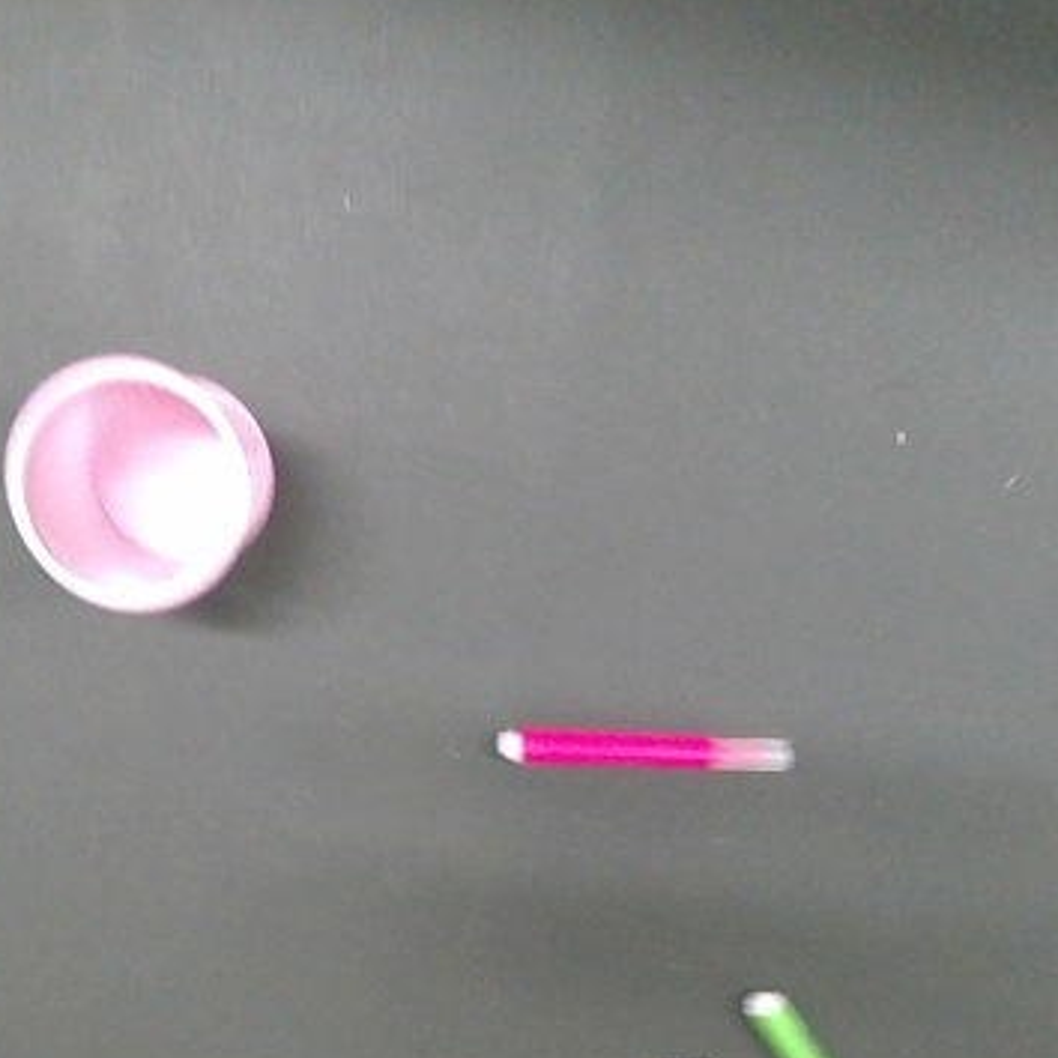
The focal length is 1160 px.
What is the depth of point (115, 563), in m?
0.486
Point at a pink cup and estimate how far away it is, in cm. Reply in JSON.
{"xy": [138, 473], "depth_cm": 52.1}
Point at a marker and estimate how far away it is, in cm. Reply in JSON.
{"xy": [769, 1011], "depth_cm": 56.9}
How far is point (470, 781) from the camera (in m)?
0.555
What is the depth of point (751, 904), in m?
0.566
